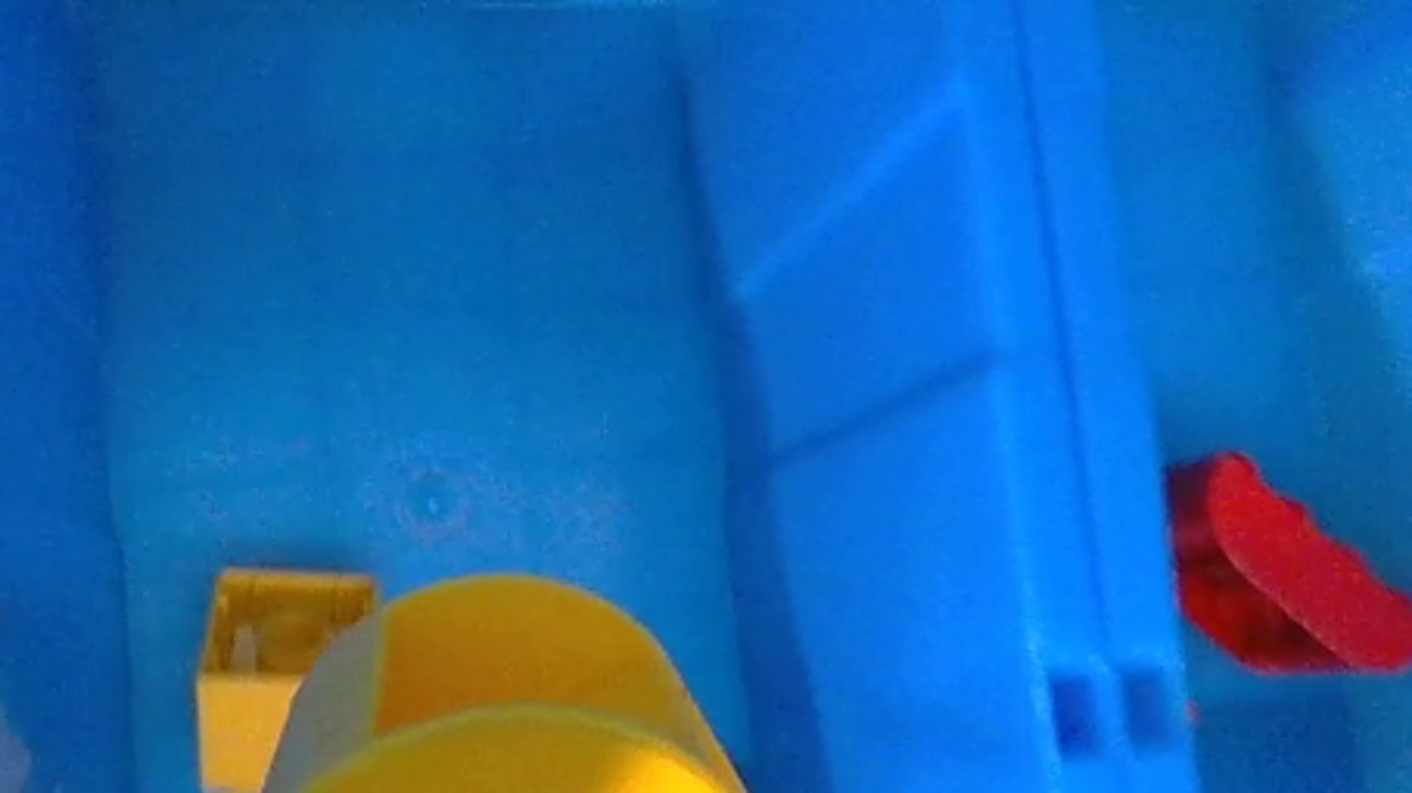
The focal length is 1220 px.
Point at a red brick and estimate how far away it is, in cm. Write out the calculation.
Pixel: (1292, 567)
Opposite edges: (1224, 651), (1325, 533)
Size in pixels = √((1325 - 1224)² + (651 - 533)²) = 155 px
Real size ≈ 3.5 cm
Depth = focal length × real size / size in pixels = 1220 × 3.5 / 155 = 27.5 cm
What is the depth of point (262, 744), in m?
0.221
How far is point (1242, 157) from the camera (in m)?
0.292
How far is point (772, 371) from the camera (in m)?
0.235
